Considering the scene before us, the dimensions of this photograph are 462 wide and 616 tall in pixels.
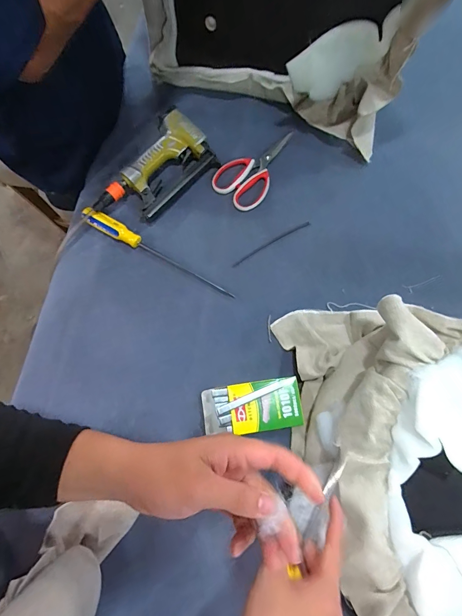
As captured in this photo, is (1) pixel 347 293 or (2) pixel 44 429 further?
(1) pixel 347 293

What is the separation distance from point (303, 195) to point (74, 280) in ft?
1.444

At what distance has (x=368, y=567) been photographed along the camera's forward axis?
14.82 inches

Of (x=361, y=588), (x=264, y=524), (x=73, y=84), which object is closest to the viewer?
(x=264, y=524)

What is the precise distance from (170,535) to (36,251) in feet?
4.220

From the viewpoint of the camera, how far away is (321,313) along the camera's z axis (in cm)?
57.9

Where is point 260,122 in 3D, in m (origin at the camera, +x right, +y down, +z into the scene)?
(0.059, -0.364, 0.660)

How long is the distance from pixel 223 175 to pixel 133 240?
0.674 ft

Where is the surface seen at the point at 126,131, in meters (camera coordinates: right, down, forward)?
(-0.204, -0.347, 0.662)

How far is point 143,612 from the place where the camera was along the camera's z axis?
49.3 centimetres

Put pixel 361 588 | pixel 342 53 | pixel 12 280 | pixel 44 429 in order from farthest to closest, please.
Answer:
pixel 12 280 → pixel 342 53 → pixel 361 588 → pixel 44 429

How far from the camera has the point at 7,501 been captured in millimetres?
310

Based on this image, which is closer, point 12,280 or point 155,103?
point 155,103

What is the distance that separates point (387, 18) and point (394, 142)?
8.01 inches

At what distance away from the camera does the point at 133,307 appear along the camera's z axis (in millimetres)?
593

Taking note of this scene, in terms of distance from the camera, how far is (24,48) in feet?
1.139

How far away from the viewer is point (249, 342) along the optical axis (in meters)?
0.578

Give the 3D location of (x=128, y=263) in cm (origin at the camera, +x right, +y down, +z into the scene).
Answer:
(-18.3, -7.9, 60.1)

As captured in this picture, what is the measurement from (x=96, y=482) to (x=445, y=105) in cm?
86.9

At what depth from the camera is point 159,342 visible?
0.592m

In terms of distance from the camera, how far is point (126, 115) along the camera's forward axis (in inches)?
25.78

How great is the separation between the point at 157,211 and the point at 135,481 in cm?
46.4

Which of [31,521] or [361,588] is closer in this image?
[361,588]
